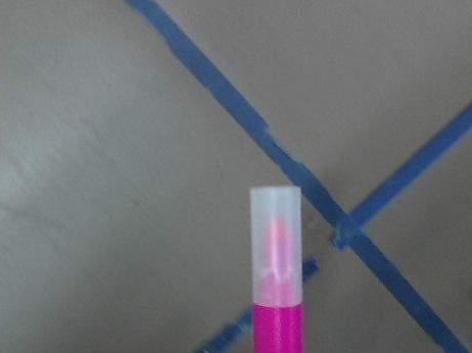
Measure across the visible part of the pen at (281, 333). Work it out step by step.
Actual size ≈ 1.5 cm
Opposite edges: (254, 334), (302, 333)
Apparent size = √((302 − 254)² + (334 − 333)²) = 48 px
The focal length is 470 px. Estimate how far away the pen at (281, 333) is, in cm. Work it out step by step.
Distance = focal length × actual size / apparent size = 470 × 1.5 / 48 = 14.7 cm
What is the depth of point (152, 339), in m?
0.230
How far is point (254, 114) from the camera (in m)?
0.220
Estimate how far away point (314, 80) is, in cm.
22.0
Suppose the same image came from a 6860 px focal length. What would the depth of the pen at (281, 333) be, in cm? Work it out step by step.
Distance = focal length × actual size / apparent size = 6860 × 1.5 / 48 = 214.4 cm
